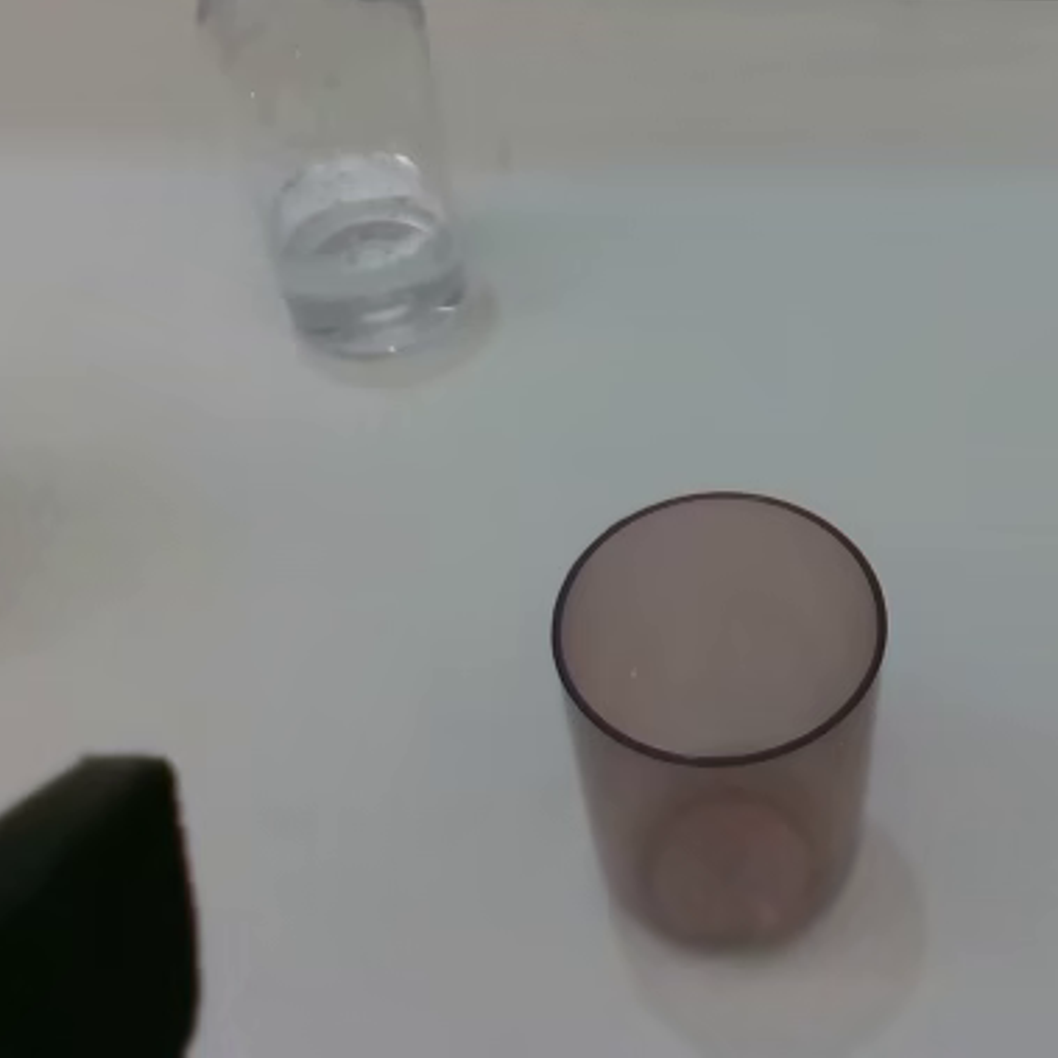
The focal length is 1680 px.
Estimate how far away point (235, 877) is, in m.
0.40
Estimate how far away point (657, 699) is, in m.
0.39
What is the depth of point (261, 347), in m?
0.53
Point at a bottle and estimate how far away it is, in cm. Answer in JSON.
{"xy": [314, 23], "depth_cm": 42.6}
